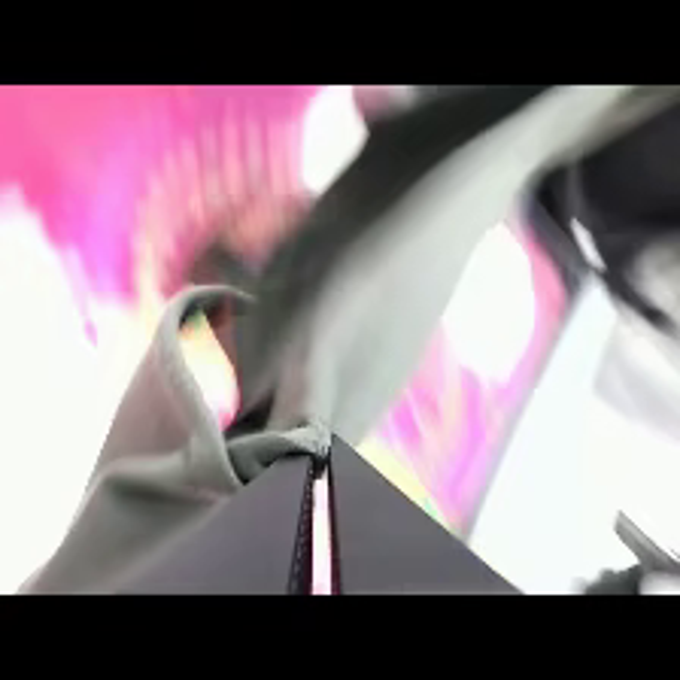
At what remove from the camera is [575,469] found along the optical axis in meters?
0.919

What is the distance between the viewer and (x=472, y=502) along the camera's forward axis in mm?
815

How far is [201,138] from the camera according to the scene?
2.755ft

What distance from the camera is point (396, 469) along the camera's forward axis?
78.4 centimetres

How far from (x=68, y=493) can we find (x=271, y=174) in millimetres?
459

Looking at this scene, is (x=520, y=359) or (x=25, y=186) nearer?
(x=25, y=186)

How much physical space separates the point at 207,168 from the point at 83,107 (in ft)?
0.474

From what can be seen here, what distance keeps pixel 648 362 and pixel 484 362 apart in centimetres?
37.6

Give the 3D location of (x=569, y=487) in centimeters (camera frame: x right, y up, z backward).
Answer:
(31.0, -16.7, -89.5)

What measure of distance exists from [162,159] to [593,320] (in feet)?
2.259

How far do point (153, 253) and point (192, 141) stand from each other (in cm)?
17.3

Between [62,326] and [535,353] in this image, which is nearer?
[62,326]

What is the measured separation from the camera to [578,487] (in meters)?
0.903

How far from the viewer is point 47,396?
621 mm

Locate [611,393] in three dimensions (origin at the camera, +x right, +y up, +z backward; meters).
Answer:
(0.420, -0.059, -1.039)

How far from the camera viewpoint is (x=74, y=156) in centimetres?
73.6

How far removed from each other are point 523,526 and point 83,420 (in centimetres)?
49.8

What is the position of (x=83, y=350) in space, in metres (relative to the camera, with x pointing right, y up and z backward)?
(-0.211, 0.001, -0.659)

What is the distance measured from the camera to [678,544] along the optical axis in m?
0.917

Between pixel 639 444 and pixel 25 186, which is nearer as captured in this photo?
pixel 25 186

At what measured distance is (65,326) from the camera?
2.166 ft
